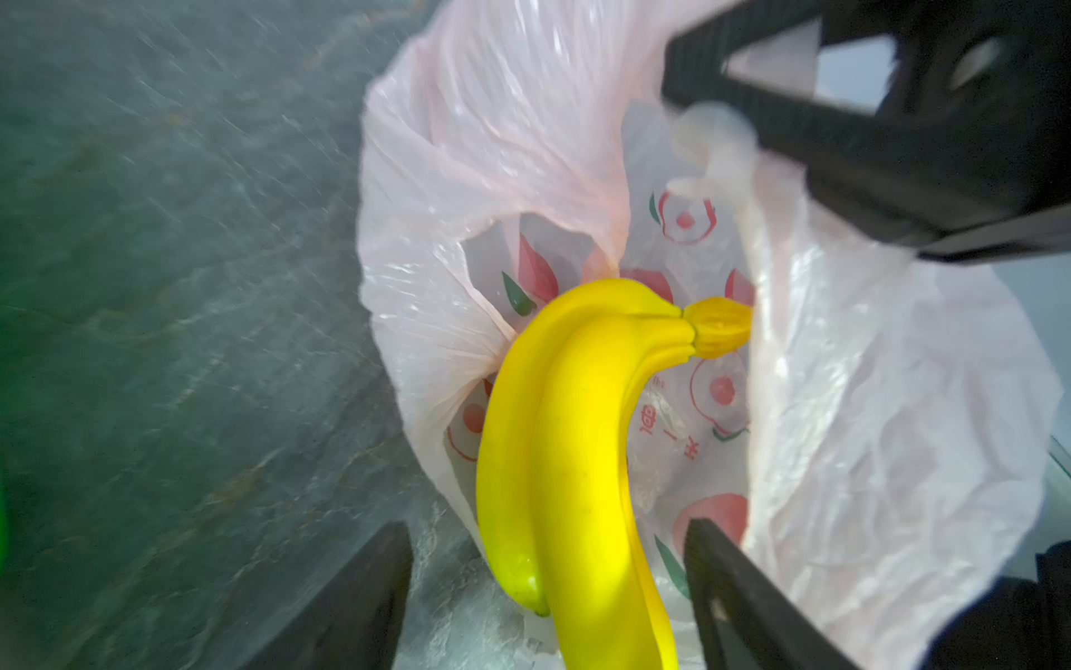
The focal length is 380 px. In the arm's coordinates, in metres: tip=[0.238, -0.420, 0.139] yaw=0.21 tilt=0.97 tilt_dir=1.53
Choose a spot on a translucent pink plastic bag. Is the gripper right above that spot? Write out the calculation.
Translucent pink plastic bag: pixel (509, 115)
Spot straight below the gripper: (463, 534)
Offset right in the picture ≈ -0.018 m, ignoring height (the point only appears right of the landing spot because of the viewpoint)
Offset up in the picture ≈ 0.110 m
Picture right, in the arm's axes = (cos(yaw), sin(yaw)) = (cos(0.21), sin(0.21)) = (0.978, 0.208)
Picture up, in the arm's axes = (-sin(yaw), cos(yaw)) = (-0.208, 0.978)
Move = offset right * picture right + offset up * picture up = -0.018 * (0.978, 0.208) + 0.110 * (-0.208, 0.978) = (-0.040, 0.104) m
New position = tip + move = (0.238, -0.420) + (-0.040, 0.104) = (0.198, -0.316) m
Distance to move = sqrt((-0.040)^2 + 0.104^2) = 0.111 m
Lined up (within 0.02 m)? 0.111 >= 0.02, so no
